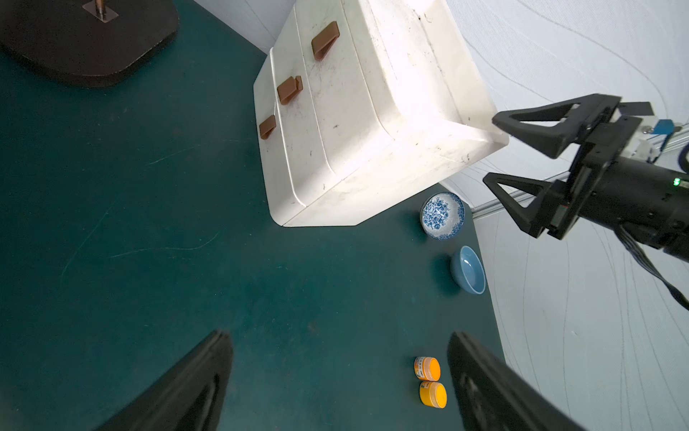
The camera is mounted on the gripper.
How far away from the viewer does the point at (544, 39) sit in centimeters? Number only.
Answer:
44.5
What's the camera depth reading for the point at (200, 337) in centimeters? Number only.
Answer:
26.5
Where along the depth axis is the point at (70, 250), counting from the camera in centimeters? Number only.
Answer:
22.8
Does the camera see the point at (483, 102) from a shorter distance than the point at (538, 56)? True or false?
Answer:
true
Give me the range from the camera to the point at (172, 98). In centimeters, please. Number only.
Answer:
34.2
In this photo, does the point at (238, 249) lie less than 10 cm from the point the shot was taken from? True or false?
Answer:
false
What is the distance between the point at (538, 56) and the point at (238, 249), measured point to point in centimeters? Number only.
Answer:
63.3
